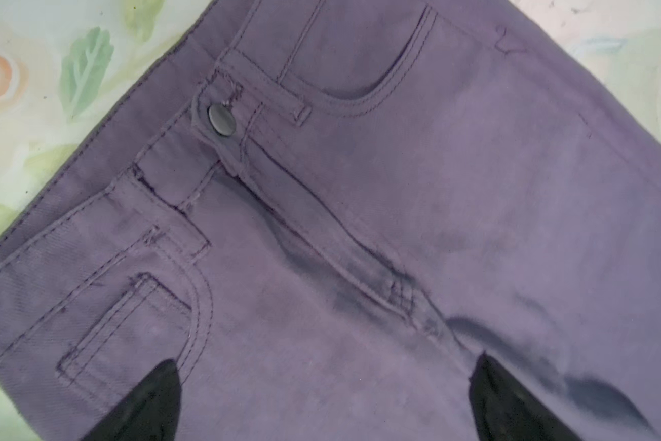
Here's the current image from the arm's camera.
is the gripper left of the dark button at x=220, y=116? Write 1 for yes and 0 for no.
0
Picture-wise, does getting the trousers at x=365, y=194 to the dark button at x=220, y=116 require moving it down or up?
up
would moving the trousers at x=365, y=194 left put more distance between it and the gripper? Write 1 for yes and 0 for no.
0
